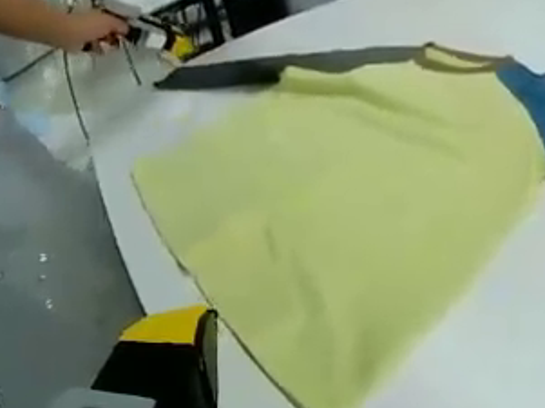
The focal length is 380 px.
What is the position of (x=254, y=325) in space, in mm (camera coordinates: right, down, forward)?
(-15, 77, 237)

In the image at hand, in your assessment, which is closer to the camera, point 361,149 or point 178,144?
point 361,149

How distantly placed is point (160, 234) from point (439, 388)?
0.255 m

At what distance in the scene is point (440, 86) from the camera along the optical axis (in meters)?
0.378

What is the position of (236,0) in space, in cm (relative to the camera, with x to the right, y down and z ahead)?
(-35.3, -149.5, 262.5)

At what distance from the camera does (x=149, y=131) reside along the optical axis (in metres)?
0.514

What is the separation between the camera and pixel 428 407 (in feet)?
0.545

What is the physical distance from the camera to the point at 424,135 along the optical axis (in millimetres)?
323

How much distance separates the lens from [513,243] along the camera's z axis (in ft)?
0.705

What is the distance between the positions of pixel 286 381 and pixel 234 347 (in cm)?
4.4

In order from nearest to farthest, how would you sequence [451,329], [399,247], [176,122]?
[451,329] < [399,247] < [176,122]

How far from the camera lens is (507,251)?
0.698ft

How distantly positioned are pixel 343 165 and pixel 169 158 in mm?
211

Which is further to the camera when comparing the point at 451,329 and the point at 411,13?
the point at 411,13

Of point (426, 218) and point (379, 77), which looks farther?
point (379, 77)

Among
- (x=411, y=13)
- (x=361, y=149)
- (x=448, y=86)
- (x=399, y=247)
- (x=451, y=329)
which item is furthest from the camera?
(x=411, y=13)

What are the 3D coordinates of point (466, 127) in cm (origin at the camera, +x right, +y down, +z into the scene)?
(17.6, -6.8, 31.2)

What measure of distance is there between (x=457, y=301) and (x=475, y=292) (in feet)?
0.042

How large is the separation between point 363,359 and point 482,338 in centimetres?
6.7

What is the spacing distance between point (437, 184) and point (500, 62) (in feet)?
0.760

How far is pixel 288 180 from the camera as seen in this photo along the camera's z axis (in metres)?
0.335

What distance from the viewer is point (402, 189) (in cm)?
28.3

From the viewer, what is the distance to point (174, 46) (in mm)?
570
